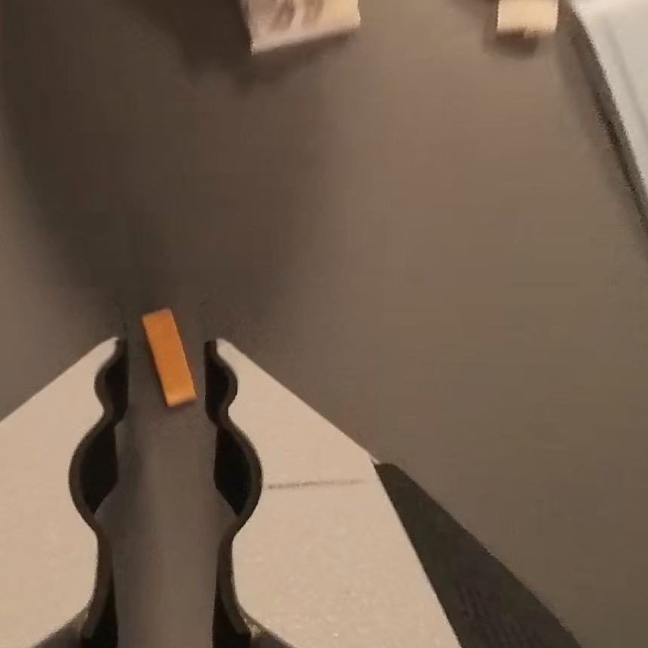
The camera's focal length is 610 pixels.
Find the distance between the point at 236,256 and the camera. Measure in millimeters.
173 mm or so.

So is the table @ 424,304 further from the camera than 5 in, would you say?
Yes

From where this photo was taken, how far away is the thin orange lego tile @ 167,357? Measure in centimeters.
It's 15.8 cm away.

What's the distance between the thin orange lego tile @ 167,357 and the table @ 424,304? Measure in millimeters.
Approximately 76 mm.

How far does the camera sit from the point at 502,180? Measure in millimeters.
That's 202 mm.

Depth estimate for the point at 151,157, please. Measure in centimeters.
17.0 cm or so.

